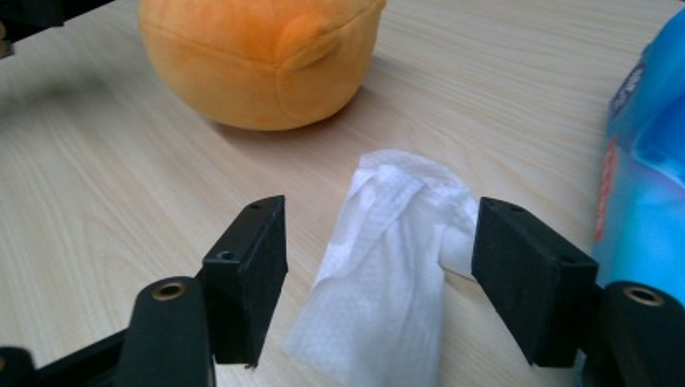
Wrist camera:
> which one closer to camera, the surface at (293, 20) or the surface at (318, 192)? Answer in a sentence.
The closer one is the surface at (293, 20).
> Could you estimate how much farther the surface at (469, 143) is from the camera than the surface at (664, 167)? No need to be exact. Tell me briefly.
0.09 metres behind.
> Where along the depth axis is the surface at (477, 123), counting from the camera? No need to be exact. Tell me briefly.
Maybe 0.22 metres.
> Is the surface at (191, 290) or is the surface at (83, 111) the farther one from the camera? Answer in a sentence.
The surface at (83, 111), it's more distant.
